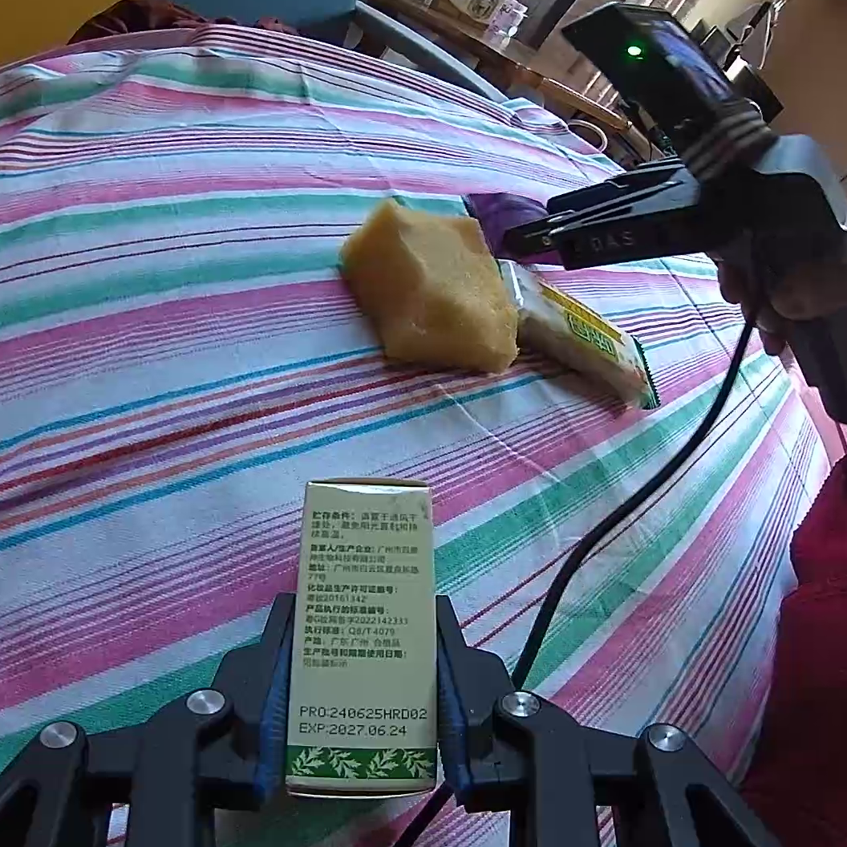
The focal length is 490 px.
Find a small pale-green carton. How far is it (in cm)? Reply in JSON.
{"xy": [363, 640], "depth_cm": 9.8}
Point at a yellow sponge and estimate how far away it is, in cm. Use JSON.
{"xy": [431, 287], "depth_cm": 16.8}
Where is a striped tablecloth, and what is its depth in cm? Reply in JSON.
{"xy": [42, 399], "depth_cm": 12.7}
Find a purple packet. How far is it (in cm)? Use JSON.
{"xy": [492, 215], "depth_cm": 25.0}
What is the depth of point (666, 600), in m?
0.187
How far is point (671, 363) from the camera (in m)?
0.297
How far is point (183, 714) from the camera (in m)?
0.070
